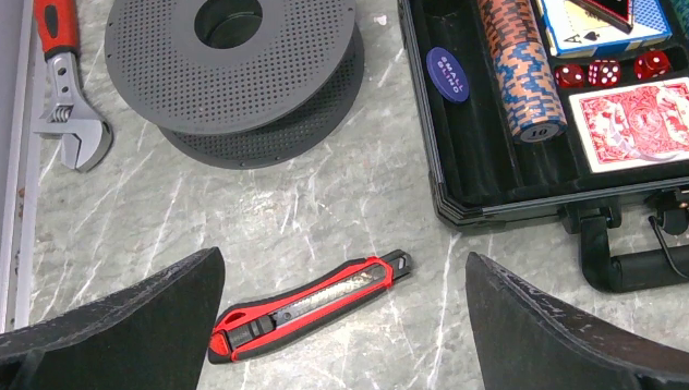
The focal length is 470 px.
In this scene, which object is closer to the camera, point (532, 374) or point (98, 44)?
point (532, 374)

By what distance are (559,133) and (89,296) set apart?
0.39m

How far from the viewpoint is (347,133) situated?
1.300ft

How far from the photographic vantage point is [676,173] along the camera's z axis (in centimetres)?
30.3

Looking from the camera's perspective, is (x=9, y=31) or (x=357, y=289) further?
(x=9, y=31)

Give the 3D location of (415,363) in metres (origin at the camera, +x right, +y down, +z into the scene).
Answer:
(0.051, 0.120, 0.331)

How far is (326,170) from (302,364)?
15.2 centimetres

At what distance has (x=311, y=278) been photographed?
36.1cm

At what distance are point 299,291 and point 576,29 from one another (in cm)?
29.7

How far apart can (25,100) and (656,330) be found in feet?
1.93

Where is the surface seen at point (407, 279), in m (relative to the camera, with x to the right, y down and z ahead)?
(0.047, 0.063, 0.351)

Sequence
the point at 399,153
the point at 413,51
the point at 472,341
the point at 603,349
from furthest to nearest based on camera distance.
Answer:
1. the point at 399,153
2. the point at 413,51
3. the point at 472,341
4. the point at 603,349

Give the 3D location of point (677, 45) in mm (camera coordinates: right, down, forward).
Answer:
(259, -117, 356)

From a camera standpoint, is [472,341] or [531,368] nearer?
[531,368]

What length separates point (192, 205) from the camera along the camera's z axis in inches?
15.53

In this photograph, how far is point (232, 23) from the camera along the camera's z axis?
39.3 cm

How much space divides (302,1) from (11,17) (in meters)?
0.36

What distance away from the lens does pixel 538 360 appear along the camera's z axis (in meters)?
0.09

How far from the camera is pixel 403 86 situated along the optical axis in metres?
0.40

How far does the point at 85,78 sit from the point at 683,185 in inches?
19.72

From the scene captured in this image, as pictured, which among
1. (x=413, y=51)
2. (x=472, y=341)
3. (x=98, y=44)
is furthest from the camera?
(x=98, y=44)

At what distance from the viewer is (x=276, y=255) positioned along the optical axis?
370mm

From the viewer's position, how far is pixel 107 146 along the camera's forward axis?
1.373ft
